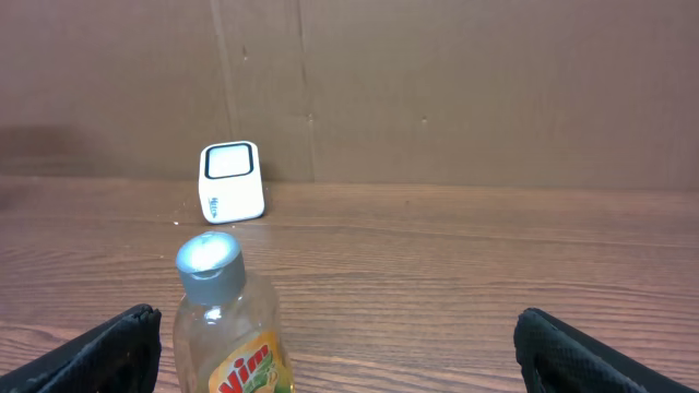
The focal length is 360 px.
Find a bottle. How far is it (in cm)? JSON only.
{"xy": [232, 359], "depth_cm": 17.8}
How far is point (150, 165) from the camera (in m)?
0.708
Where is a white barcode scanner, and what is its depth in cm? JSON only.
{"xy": [232, 197], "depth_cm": 51.1}
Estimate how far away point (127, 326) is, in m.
0.081
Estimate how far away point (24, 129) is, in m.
0.723
